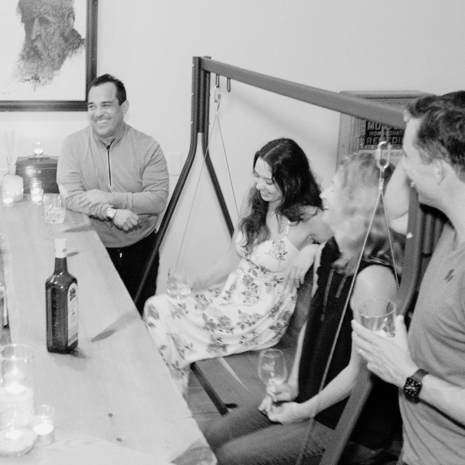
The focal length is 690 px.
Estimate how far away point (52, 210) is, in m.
2.871
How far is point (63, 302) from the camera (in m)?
1.664
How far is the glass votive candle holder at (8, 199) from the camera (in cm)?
305.5
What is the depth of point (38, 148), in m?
3.494
